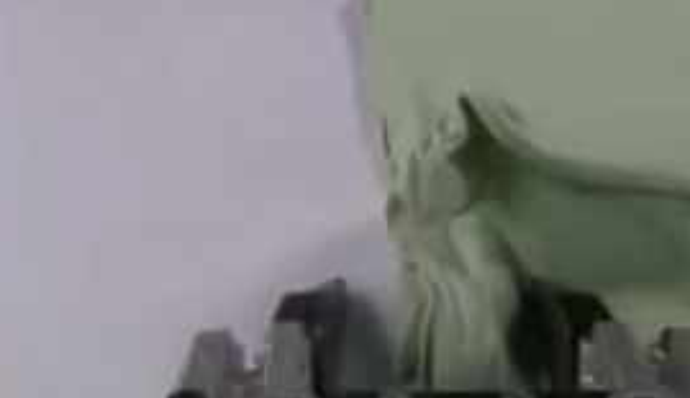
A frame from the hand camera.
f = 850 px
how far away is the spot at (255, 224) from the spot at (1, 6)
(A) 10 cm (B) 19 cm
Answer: (B)
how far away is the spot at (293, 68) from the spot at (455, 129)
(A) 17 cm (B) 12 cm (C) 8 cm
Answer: (C)
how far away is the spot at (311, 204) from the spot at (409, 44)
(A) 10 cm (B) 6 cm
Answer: (A)
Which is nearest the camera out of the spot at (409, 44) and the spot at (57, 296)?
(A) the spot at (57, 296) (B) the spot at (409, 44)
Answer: (A)
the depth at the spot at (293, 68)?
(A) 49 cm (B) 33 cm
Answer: (B)
